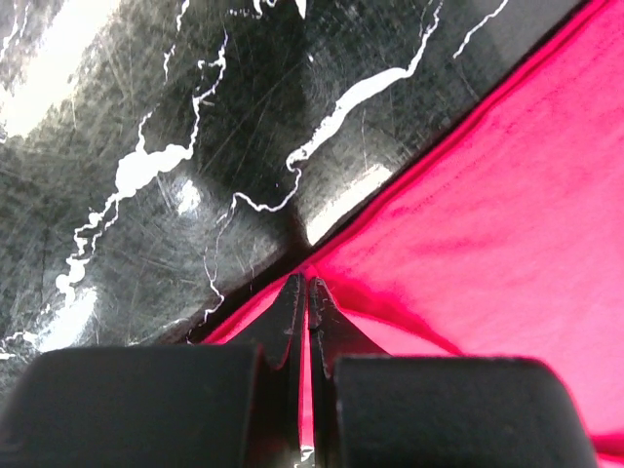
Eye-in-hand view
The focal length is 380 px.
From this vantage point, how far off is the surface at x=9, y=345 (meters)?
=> ~0.16 meters
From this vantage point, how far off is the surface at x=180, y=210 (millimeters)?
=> ~135 millimeters
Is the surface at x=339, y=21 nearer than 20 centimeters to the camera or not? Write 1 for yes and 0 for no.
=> 1
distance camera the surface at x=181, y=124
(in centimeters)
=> ~12 centimeters
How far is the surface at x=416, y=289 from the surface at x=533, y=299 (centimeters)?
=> ~8 centimeters
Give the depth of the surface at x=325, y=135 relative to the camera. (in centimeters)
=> ~13 centimeters
